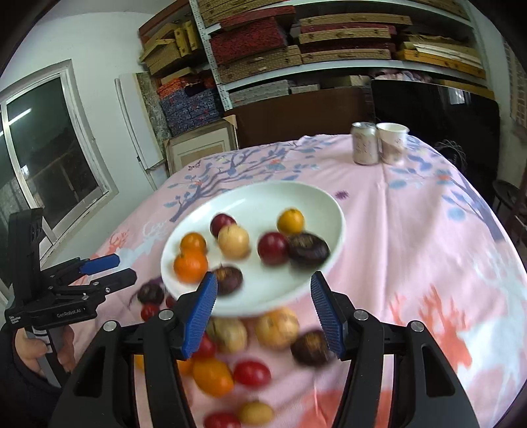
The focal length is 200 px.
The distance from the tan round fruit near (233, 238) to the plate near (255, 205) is 0.117m.
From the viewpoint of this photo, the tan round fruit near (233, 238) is 0.253m away.
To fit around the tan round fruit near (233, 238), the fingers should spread 0.042m.
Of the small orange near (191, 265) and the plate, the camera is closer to the small orange.
